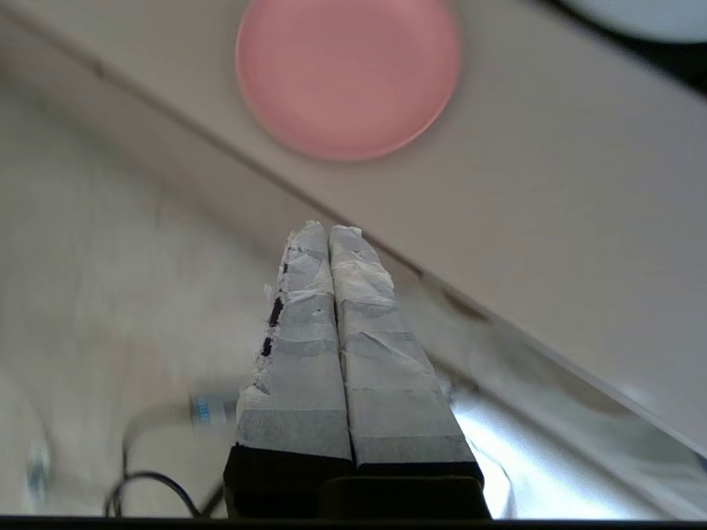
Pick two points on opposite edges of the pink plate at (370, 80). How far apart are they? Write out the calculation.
Physical size ≈ 19.4 cm
Edge pixels: (238, 80), (456, 80)
Apparent size = 456 − 238 = 218 px
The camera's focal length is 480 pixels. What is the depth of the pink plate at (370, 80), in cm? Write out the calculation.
Depth = focal length × physical size / apparent size = 480 × 19.4 / 218 = 42.7 cm
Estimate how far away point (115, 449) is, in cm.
130.3
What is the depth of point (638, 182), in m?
0.434
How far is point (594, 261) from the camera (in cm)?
42.9
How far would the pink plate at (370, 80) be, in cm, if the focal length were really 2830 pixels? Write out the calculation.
Depth = focal length × physical size / apparent size = 2830 × 19.4 / 218 = 251.8 cm
